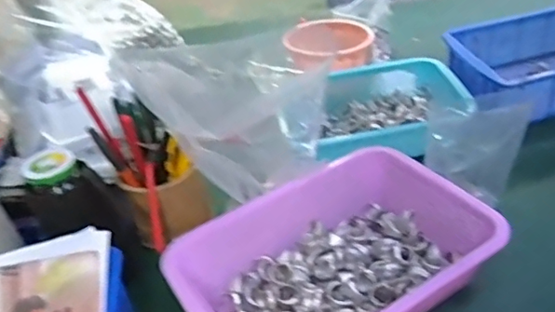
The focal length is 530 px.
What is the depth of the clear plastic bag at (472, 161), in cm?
63.5
